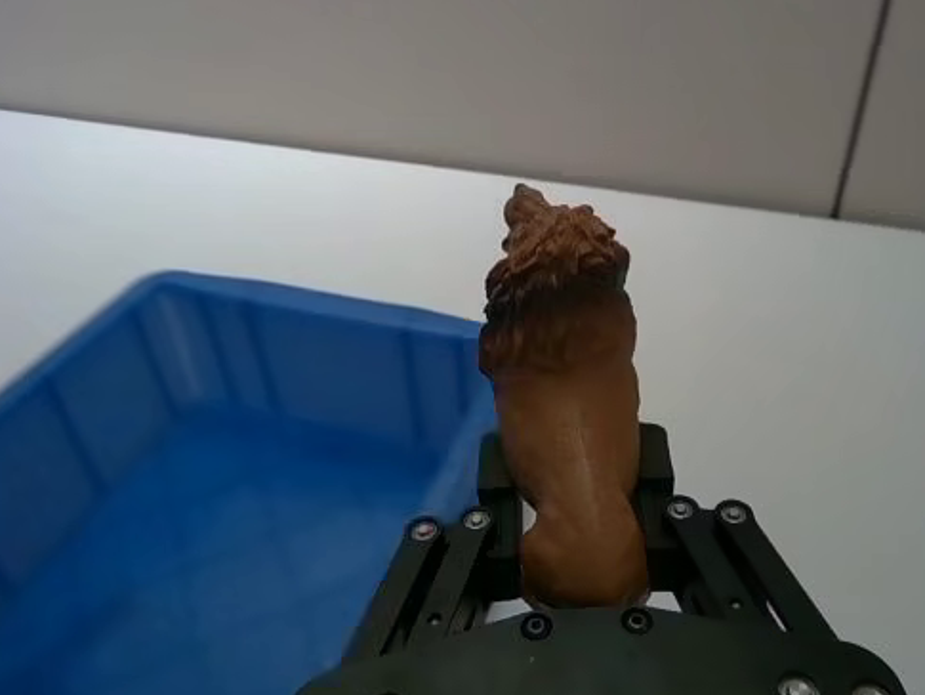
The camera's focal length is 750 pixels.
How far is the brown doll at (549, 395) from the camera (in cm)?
15.4
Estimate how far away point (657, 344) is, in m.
0.412
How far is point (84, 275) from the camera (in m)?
0.460
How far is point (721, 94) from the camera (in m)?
0.499
